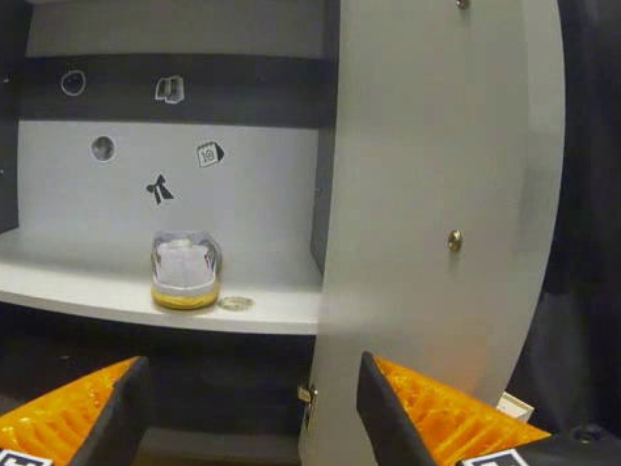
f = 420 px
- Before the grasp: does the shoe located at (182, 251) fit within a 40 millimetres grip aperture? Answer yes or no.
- no
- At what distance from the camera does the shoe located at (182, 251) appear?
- approx. 391 millimetres
